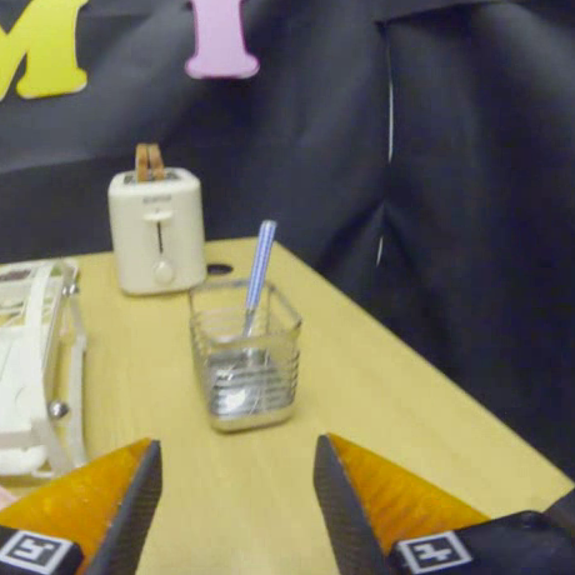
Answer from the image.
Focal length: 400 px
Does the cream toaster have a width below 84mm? No
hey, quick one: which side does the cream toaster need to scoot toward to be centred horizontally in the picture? right
